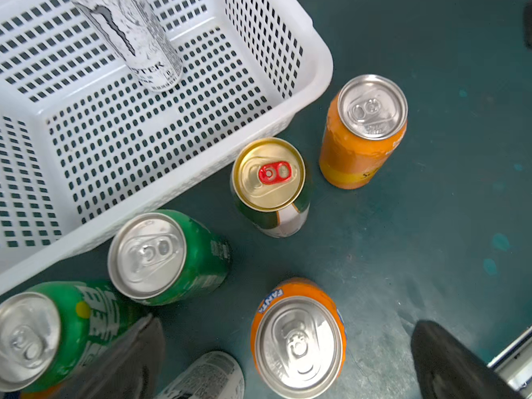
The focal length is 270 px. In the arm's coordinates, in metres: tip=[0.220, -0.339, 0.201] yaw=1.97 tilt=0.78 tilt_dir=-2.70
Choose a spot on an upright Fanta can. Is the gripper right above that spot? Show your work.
Upright Fanta can: pixel (297, 347)
Going straight down, the gripper lands at: (292, 310)
Error right in the image ≈ 0.003 m
Error up in the image ≈ -0.019 m
Image right, in the arm's axes = (cos(yaw), sin(yaw)) = (cos(1.97), sin(1.97)) = (-0.389, 0.921)
Image up, in the arm's axes = (-sin(yaw), cos(yaw)) = (-0.921, -0.389)
Move = error right * image right + error up * image up = 0.003 * (-0.389, 0.921) + (-0.019) * (-0.921, -0.389) = (0.016, 0.010) m
New position = tip + move = (0.220, -0.339) + (0.016, 0.010) = (0.236, -0.329) m
Distance to move = sqrt(0.016^2 + 0.010^2) = 0.019 m
Lined up (within 0.02 m)? 0.019 < 0.02, so yes
